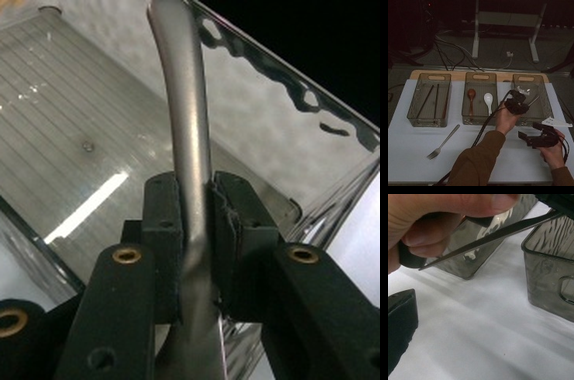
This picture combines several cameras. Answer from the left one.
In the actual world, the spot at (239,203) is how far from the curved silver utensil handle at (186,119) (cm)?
I'd say 3.0 cm.
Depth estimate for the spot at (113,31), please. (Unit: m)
I'd say 0.248 m.
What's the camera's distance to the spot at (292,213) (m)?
It's roughly 0.231 m from the lens.
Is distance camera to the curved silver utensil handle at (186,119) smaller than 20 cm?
Yes
